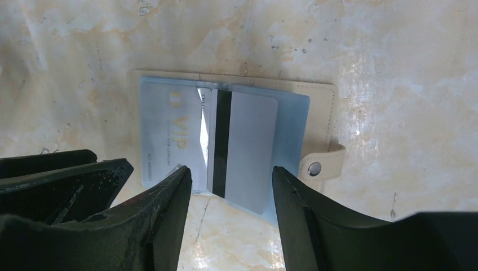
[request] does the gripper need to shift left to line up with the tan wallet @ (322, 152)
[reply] no
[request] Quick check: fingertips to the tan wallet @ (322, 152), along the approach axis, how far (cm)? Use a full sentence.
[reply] Depth-wise, along the approach, the tan wallet @ (322, 152) lies in front of the fingers by 2.3 cm.
